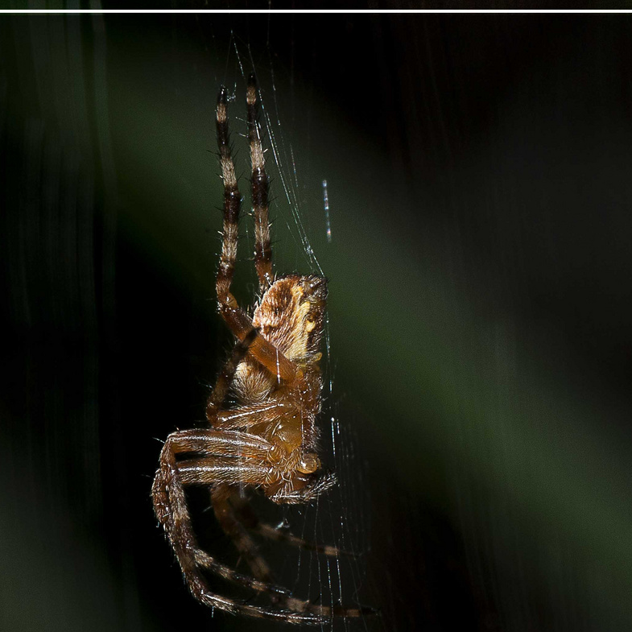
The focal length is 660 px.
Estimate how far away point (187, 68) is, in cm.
2.4
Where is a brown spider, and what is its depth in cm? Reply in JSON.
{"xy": [255, 419], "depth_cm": 2.5}
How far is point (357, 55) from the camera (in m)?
0.024
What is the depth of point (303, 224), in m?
0.027
